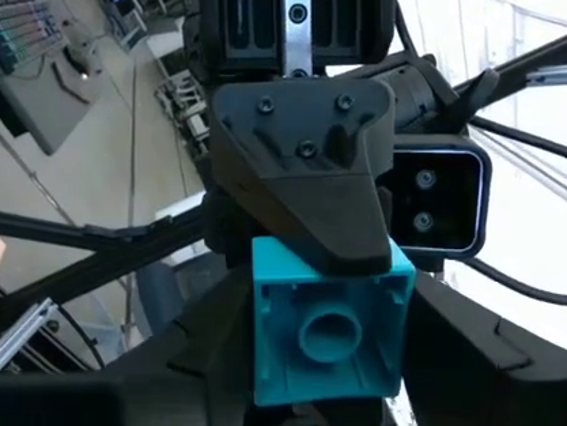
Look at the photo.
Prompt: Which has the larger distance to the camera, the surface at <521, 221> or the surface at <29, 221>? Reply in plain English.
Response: The surface at <521, 221> lies farther out.

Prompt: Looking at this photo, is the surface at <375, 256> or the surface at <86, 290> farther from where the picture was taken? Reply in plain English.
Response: Looks like the surface at <86, 290>.

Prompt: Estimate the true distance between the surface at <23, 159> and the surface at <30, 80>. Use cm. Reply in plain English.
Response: Roughly 199.9 cm in a straight line.

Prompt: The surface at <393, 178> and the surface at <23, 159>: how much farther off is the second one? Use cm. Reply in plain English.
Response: Approximately 245.2 cm.

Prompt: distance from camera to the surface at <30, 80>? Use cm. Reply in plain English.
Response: The camera is 92.4 cm from the surface at <30, 80>.

